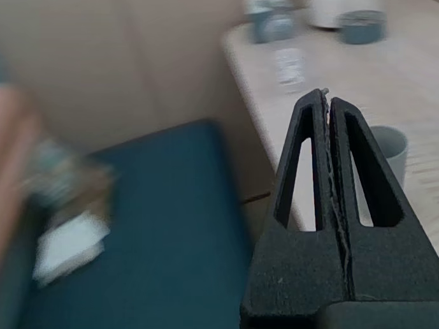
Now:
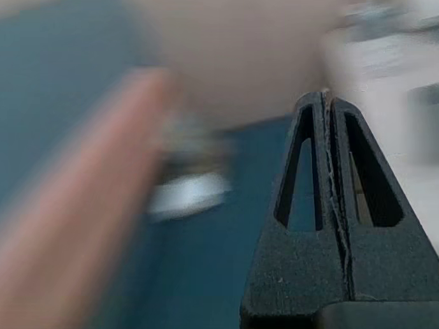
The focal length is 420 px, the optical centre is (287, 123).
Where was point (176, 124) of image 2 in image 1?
[35, 159]
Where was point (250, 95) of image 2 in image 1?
[129, 107]
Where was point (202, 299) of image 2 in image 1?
out of view
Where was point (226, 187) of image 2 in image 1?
[104, 230]
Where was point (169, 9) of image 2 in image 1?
[14, 9]
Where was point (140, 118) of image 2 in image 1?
out of view
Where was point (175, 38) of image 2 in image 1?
[26, 45]
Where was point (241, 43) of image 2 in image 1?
[114, 48]
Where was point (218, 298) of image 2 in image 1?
out of view
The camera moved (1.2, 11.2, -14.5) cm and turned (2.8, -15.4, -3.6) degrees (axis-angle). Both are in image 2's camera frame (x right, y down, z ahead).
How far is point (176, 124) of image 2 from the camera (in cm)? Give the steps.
Same point in image 1: (35, 159)
Lens distortion: small
Corrected for the turn = (35, 159) rotated by (-2.8, 15.4, 3.6) degrees = (167, 164)
Shift in y = 164 − 124 = 40 px
Pixels from centre = 164 − 123 = 41 px
Depth = (focal length × move down − pixels from centre × move ahead) ÷ shift = (420 × 11.2 − 41 × (-14.5)) ÷ 40 = (4704 − (-594.5)) ÷ 40 = 5298.5 ÷ 40 = 132.5 cm
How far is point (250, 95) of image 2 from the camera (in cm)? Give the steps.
Same point in image 1: (129, 107)
Lens distortion: small
Corrected for the turn = (129, 107) rotated by (-2.8, 15.4, 3.6) degrees = (249, 122)
Shift in y = 122 − 95 = 27 px
Pixels from centre = 122 − 123 = -1 px
Depth = (focal length × move down − pixels from centre × move ahead) ÷ shift = (420 × 11.2 − (-1) × (-14.5)) ÷ 27 = (4704 − 14.5) ÷ 27 = 4689.5 ÷ 27 = 173.7 cm
